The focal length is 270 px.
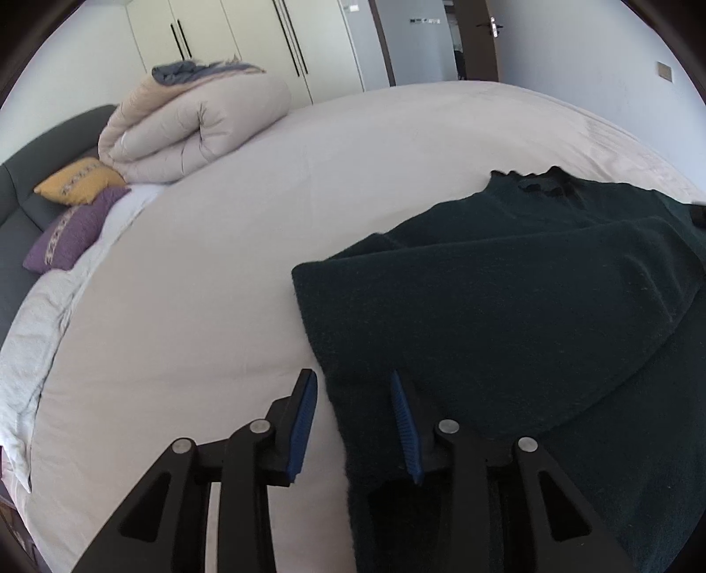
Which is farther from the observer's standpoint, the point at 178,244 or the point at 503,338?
the point at 178,244

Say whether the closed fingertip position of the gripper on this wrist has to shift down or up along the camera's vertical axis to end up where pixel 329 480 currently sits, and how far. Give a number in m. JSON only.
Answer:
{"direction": "down", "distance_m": 0.049}

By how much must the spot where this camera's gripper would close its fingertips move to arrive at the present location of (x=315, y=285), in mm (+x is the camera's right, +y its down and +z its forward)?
(-24, -49, 44)

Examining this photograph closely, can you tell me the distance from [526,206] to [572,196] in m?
0.074

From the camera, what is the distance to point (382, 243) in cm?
19.0

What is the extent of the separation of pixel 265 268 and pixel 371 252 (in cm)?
10.1

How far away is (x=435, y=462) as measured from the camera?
66mm

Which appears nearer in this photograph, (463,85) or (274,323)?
(274,323)

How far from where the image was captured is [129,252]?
1.310 ft

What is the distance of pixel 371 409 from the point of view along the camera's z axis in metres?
0.123

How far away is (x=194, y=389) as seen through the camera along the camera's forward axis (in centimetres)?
16.4

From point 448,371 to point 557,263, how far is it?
0.358 feet

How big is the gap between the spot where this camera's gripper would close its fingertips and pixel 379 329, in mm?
31

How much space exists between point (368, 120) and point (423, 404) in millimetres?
615

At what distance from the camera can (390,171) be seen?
0.297 m

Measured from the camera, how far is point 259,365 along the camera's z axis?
0.542ft

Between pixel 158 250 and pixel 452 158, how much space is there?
450 millimetres

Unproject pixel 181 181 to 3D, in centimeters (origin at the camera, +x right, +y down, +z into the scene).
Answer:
(-53.8, -39.2, 66.1)

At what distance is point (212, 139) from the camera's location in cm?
61.1

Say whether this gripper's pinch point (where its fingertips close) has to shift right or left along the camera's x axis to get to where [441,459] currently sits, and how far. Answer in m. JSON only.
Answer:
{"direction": "right", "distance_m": 0.026}

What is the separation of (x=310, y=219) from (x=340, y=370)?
0.176 meters

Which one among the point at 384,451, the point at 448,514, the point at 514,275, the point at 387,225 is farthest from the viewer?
the point at 387,225

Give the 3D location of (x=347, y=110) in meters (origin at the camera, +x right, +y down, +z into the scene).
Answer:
(-0.018, -0.583, 0.653)

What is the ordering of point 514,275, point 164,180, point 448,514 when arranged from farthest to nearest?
point 164,180
point 514,275
point 448,514

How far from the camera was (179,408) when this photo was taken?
0.156 meters

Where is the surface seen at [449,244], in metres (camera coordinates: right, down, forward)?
(0.063, -0.041, 0.167)

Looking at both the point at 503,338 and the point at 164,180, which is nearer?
the point at 503,338
